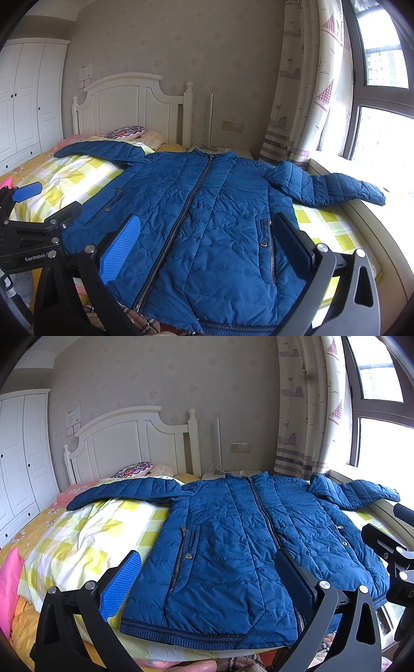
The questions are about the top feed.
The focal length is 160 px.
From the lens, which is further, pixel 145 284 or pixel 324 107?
pixel 324 107

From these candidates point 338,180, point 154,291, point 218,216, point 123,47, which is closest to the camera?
point 154,291

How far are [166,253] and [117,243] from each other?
0.188 m

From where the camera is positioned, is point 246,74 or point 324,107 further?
point 246,74

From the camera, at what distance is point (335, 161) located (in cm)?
66.6

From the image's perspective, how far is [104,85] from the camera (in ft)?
4.140

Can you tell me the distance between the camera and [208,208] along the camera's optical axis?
14.51 inches

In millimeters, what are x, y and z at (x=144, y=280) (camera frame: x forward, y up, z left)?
(188, -165, 93)

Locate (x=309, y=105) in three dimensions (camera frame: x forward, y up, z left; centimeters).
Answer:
(57.8, 29.5, -46.7)

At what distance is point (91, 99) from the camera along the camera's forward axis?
4.367ft

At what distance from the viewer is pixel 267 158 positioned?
3.594 feet

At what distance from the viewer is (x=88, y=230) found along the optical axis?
25.3cm

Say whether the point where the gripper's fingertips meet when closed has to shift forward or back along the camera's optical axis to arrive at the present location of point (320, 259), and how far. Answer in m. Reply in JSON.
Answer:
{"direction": "back", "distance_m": 0.071}

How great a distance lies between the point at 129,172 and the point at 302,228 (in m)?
0.552

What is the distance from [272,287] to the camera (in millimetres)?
184

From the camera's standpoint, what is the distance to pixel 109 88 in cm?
127.9

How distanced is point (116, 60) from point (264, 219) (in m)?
1.861

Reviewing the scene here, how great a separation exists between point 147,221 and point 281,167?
0.459 metres

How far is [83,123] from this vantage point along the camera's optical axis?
1.453 metres

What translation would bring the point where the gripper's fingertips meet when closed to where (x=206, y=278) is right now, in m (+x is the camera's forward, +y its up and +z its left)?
(0.066, -0.119, 0.001)

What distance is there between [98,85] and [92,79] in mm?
197

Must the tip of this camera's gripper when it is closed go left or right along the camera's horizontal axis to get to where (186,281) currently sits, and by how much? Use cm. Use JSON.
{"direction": "left", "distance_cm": 3.0}

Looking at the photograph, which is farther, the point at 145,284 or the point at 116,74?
the point at 116,74

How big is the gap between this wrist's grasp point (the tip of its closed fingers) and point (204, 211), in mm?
234

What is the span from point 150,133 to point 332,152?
1.428 meters

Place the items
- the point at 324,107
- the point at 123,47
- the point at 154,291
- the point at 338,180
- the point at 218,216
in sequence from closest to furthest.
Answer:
the point at 154,291 → the point at 218,216 → the point at 338,180 → the point at 324,107 → the point at 123,47

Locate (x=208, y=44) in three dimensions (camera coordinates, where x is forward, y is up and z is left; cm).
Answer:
(109.1, 110.4, -1.2)
